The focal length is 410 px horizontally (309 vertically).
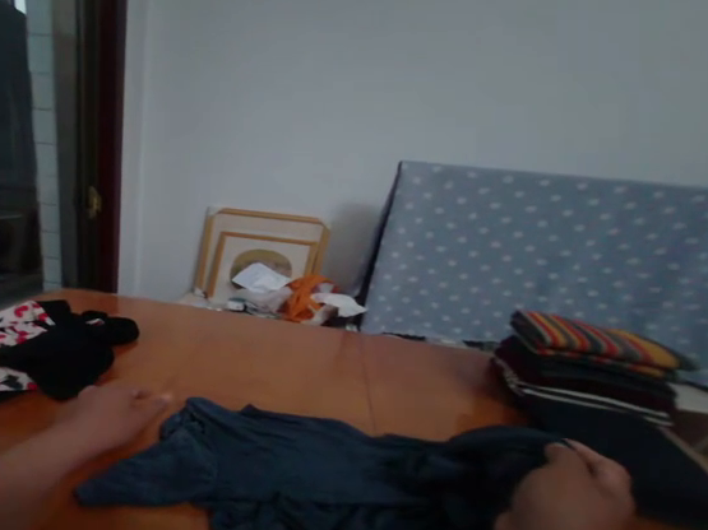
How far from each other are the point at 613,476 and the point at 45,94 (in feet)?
5.576

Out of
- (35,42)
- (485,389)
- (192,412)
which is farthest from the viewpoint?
(35,42)

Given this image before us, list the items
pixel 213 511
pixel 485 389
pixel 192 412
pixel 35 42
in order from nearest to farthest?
pixel 213 511 → pixel 192 412 → pixel 485 389 → pixel 35 42

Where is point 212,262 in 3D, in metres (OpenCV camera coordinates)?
(-0.575, -0.017, 1.592)

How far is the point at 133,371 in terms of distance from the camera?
0.545 metres

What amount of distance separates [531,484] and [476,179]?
3.869 feet

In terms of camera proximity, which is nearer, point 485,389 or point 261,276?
point 485,389

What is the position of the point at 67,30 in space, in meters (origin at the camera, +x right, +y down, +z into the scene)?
(-0.802, -0.888, 1.068)

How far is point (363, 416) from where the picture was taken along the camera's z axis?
0.564 meters

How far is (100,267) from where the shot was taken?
131.9cm

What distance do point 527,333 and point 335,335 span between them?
33.5cm

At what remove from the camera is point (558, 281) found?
151.5cm

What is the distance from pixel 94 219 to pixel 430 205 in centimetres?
110.2

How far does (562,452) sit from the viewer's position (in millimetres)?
386

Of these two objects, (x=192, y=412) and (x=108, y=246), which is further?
(x=108, y=246)

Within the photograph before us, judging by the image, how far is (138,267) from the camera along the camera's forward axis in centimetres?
161.4

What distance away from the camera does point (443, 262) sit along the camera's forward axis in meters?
1.477

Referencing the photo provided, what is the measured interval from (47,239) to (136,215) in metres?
0.385

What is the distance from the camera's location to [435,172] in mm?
1364

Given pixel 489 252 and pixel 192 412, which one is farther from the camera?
pixel 489 252

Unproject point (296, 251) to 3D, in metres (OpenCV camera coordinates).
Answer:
(-0.233, -0.071, 1.625)

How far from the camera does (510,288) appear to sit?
1.520 m

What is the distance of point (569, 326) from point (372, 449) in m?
0.418
